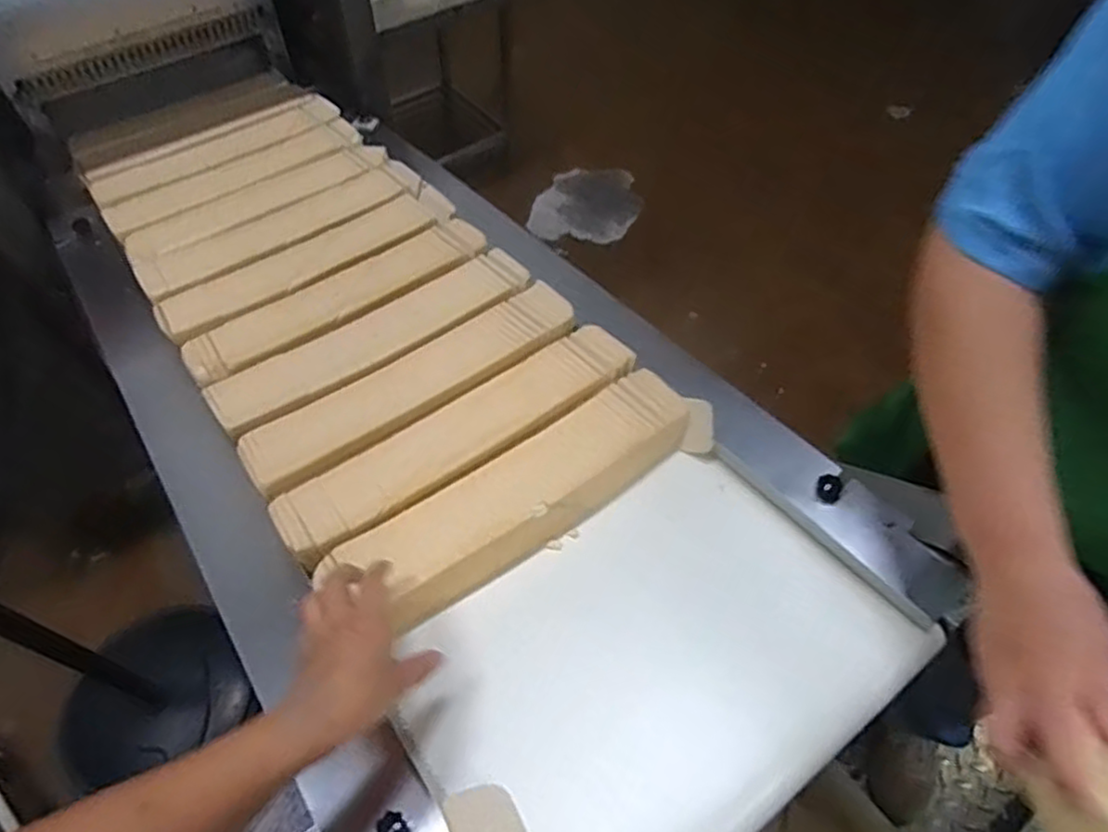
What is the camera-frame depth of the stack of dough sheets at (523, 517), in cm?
66.8
